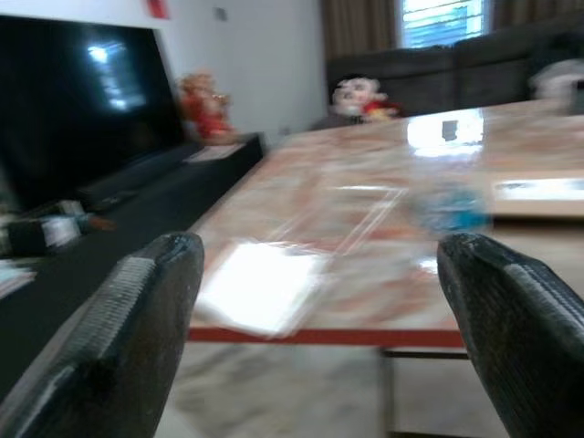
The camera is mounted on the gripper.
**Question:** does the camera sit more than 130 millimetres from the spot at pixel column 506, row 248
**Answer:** no

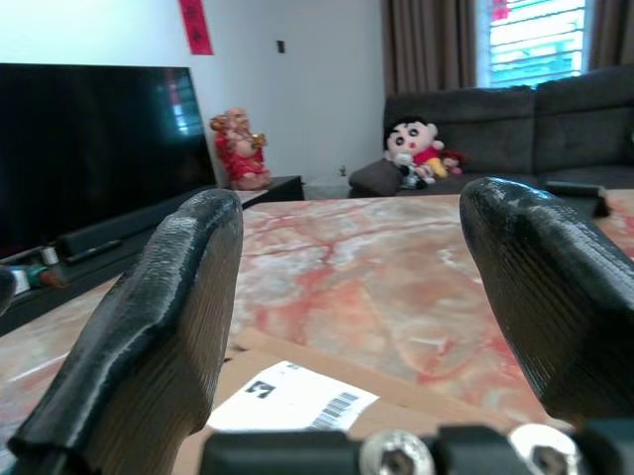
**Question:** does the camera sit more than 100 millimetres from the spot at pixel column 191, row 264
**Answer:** no

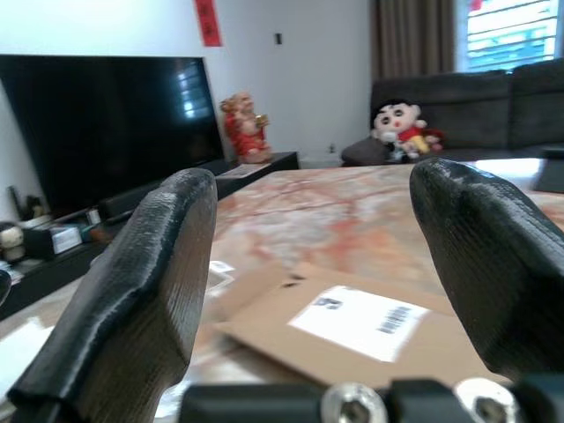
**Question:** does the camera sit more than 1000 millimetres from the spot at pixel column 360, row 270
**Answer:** no

